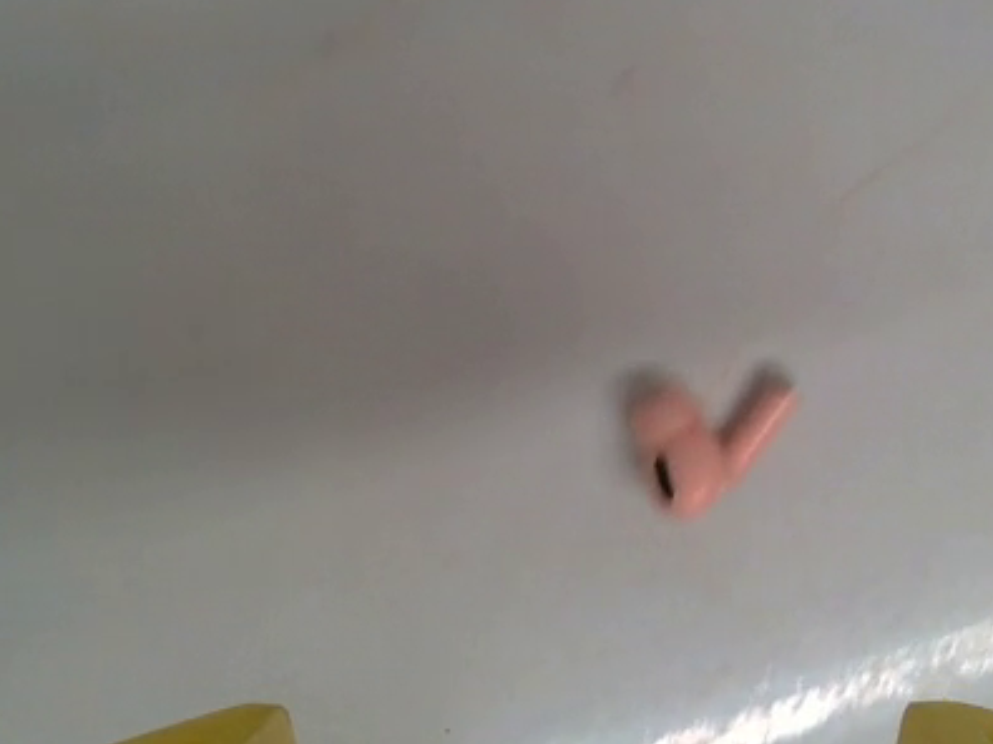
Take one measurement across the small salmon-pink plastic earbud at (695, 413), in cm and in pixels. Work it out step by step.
Actual size ≈ 2.1 cm
Opposite edges: (666, 384), (748, 466)
Apparent size = √((748 - 666)² + (466 - 384)²) = 116 px
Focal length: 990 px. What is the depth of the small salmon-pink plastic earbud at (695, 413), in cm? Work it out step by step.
Depth = focal length × actual size / apparent size = 990 × 2.1 / 116 = 17.9 cm
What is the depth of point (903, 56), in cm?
17.8
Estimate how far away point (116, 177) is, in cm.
16.7
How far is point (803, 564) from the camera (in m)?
0.185
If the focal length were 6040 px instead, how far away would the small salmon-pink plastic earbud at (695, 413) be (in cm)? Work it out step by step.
Depth = focal length × actual size / apparent size = 6040 × 2.1 / 116 = 109.3 cm
